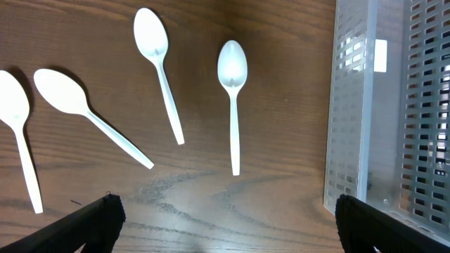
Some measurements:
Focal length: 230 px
Wrist camera view: which way, up or down, to aim the gripper at the spoon at [232, 64]? Use a full sentence. For the jaws to point directly at the spoon at [232, 64], the camera frame direction is up.
How far away from the fingertips is the utensil handle at [124, 143]? Give it in millimetres. No need to be exact. Use a full sentence. The gap between the jaw tips and the utensil handle at [124, 143] is about 225 mm.
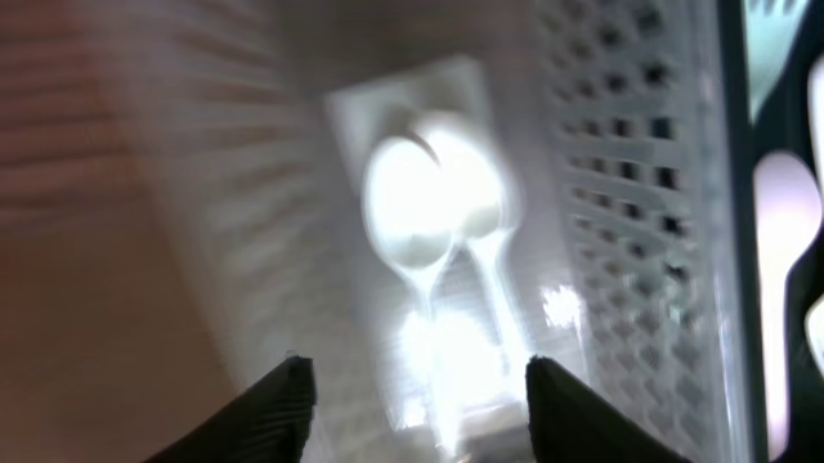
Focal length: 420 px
How far away from the fingertips is the spoon at [788, 199]? Give it in millimetres. No need to be exact. Use a full sentence. The gap between the jaw tips and the spoon at [788, 199] is about 199 mm.
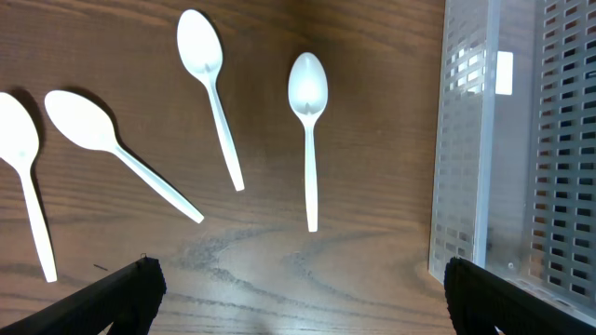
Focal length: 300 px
How far away from the fingertips is the spoon at [307, 85]? Give it in millimetres. No need to be exact. Use a full sentence. The gap between the jaw tips and the spoon at [307, 85] is about 223 mm.
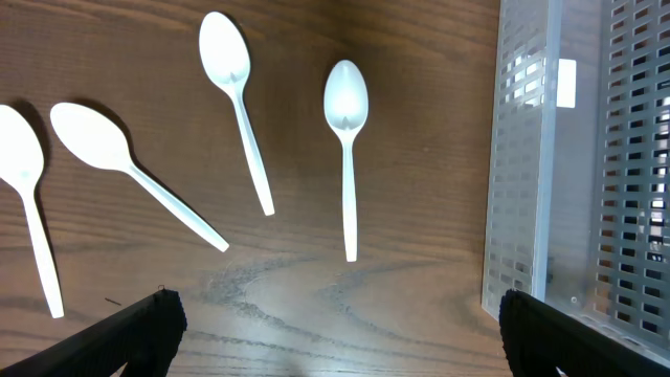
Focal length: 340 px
How far away from the fingertips is the spoon at [345, 95]? Give it in millimetres. No need to be exact. Use a full sentence. The gap between the jaw tips and the spoon at [345, 95] is about 223 mm.
